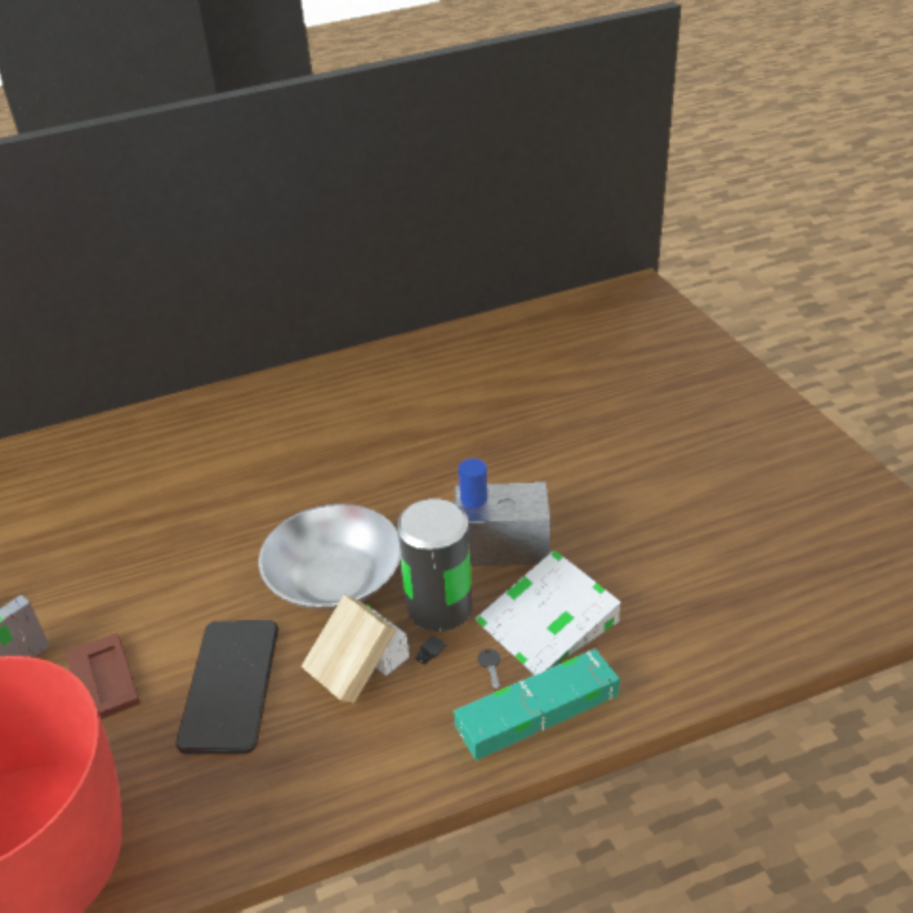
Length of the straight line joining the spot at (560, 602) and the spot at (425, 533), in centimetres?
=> 16.2
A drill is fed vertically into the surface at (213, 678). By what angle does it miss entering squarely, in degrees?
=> 0
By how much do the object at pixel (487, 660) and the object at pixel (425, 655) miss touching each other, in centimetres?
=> 3.3
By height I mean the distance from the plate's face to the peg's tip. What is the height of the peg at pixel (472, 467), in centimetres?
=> 4.2
